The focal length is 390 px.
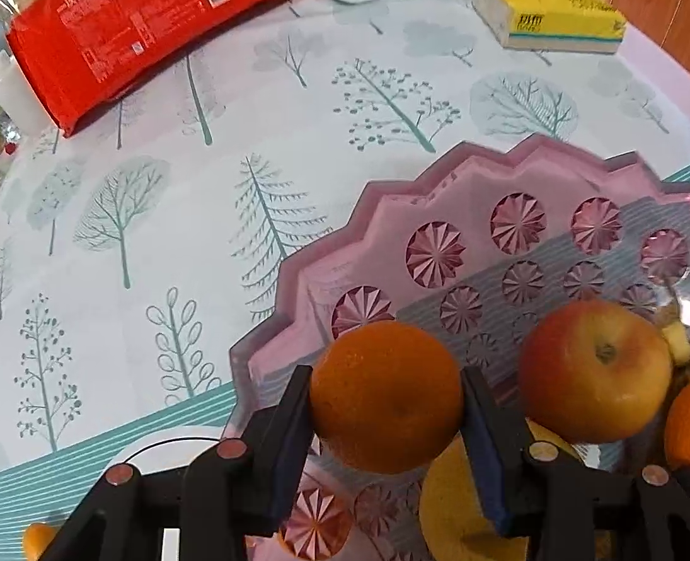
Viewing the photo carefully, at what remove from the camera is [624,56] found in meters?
0.275

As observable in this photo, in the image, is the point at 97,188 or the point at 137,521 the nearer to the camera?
the point at 137,521

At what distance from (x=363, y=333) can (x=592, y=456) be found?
143 mm

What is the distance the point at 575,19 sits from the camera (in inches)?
9.66

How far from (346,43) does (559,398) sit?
33.7cm

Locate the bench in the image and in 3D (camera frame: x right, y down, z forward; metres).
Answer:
(131, 205), at (-0.167, -0.057, 0.265)

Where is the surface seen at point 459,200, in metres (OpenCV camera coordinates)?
(0.049, -0.034, 0.158)

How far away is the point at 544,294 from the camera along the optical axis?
0.172 meters

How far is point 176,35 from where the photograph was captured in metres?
0.317

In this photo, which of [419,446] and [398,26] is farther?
[398,26]

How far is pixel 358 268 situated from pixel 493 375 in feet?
0.281

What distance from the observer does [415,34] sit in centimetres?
30.9

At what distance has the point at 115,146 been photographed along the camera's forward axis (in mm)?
303

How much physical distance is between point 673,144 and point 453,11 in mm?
256

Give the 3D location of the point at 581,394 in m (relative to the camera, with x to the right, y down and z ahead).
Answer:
(0.085, 0.042, 0.117)

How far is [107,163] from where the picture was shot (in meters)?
0.295

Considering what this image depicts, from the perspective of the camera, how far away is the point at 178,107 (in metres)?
0.309

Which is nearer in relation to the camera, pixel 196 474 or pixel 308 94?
pixel 196 474
